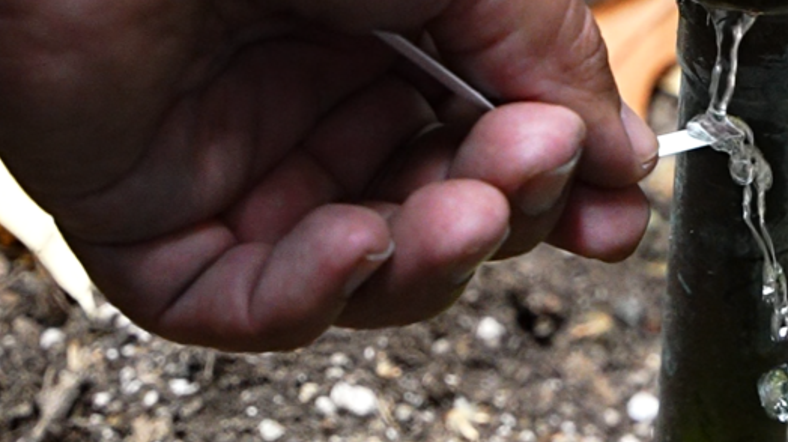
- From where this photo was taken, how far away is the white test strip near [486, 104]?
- 384 mm
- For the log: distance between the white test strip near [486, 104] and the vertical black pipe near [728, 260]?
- 47 mm
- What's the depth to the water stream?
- 386 mm
